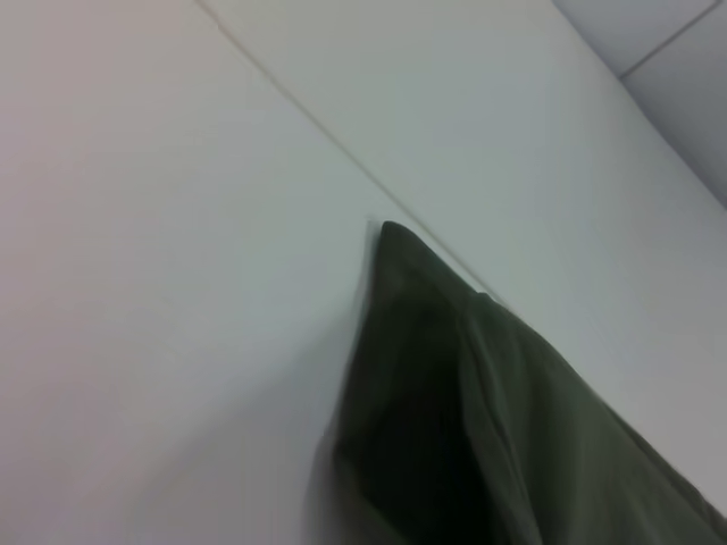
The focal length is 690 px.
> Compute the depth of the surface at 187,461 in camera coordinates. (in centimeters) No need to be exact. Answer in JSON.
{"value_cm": 19}
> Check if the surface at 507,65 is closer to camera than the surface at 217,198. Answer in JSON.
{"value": false}
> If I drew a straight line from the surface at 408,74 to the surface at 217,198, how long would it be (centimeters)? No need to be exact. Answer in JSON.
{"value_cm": 22}
